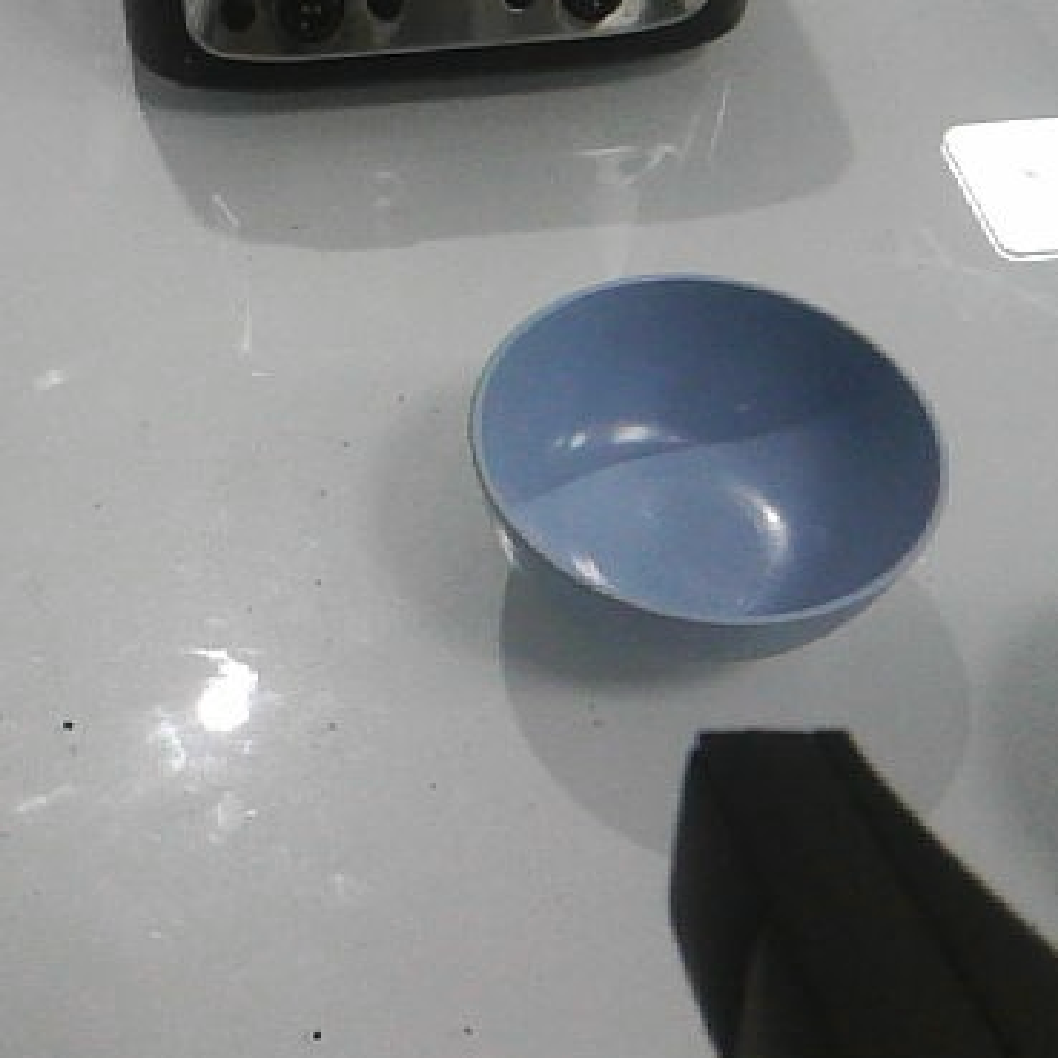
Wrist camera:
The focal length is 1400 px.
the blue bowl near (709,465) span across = 13 cm
